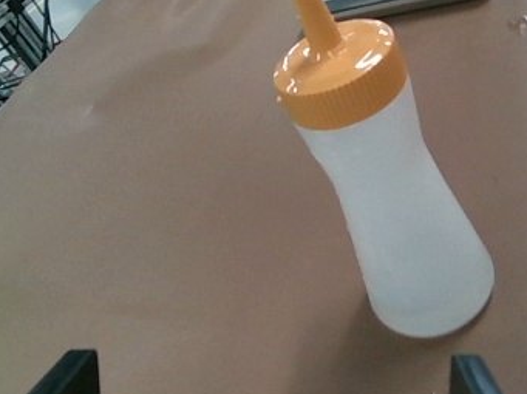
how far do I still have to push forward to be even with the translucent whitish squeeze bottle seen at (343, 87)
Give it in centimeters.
7.2 cm
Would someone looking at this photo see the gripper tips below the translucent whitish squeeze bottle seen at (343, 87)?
Yes
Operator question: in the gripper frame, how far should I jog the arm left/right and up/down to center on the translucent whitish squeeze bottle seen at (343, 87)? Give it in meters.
Right by 0.021 m, up by 0.075 m
